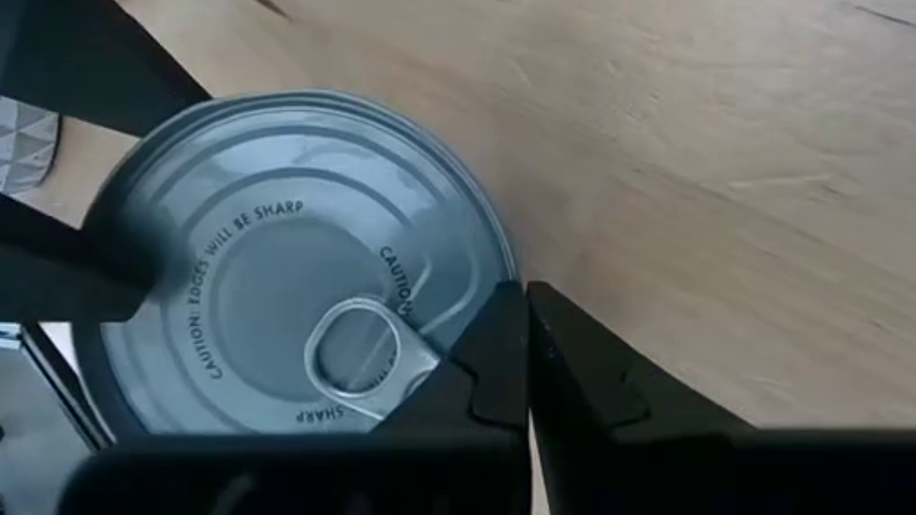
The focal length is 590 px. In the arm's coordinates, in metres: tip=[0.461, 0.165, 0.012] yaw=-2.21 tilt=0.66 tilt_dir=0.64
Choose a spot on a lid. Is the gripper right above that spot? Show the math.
Lid: pixel (294, 202)
Going straight down, the gripper lands at: (583, 278)
Offset right in the picture: about -0.034 m
Offset up in the picture: about 0.019 m
Picture right, in the arm's axes = (cos(yaw), sin(yaw)) = (cos(-2.21), sin(-2.21)) = (-0.597, -0.803)
Picture up, in the arm's axes = (-sin(yaw), cos(yaw)) = (0.803, -0.597)
Move = offset right * picture right + offset up * picture up = -0.034 * (-0.597, -0.803) + 0.019 * (0.803, -0.597) = (0.036, 0.016) m
Goal = tip + move = (0.461, 0.165) + (0.036, 0.016) = (0.497, 0.181) m
Length of the move = sqrt(0.036^2 + 0.016^2) = 0.039 m
Lined up (within 0.02 m)? 0.039 >= 0.02, so no
